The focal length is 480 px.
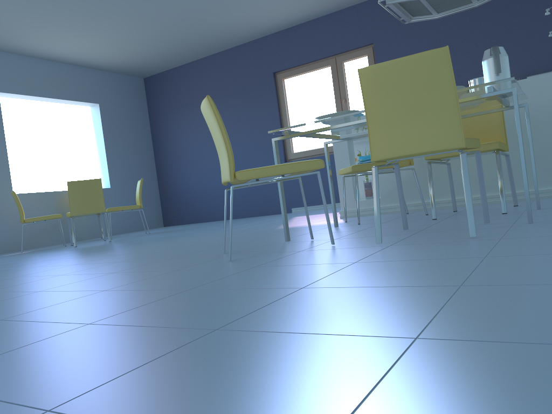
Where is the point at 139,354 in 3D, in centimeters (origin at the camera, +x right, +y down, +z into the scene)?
(-24, 26, 83)

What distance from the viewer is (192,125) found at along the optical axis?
7.50 m

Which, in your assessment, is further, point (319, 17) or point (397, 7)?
point (319, 17)

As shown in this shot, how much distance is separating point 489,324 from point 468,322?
0.03 m

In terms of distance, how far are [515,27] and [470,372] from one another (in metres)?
5.48

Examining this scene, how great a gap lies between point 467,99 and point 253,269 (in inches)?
46.1

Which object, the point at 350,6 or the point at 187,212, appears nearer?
the point at 350,6

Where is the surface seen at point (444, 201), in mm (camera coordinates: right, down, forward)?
(1224, -37, 3464)

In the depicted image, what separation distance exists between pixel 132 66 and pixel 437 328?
23.9 feet

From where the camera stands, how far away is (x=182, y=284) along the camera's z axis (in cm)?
155

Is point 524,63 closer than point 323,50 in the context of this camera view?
Yes

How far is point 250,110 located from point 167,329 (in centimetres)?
615

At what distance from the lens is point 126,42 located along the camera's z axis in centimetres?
622

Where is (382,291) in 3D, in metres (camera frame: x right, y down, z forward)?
(0.24, 0.19, 1.07)

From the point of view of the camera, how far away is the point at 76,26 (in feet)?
18.1

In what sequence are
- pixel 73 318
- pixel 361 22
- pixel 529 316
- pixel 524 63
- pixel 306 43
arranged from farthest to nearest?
pixel 306 43, pixel 361 22, pixel 524 63, pixel 73 318, pixel 529 316

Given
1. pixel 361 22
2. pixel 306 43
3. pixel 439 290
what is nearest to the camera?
pixel 439 290

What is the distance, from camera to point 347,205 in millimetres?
3881

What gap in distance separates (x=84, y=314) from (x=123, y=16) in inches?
196

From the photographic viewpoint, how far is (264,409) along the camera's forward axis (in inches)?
21.5

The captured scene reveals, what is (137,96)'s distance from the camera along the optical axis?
25.6 feet

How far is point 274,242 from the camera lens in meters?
2.57

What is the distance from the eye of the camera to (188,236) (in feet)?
14.0
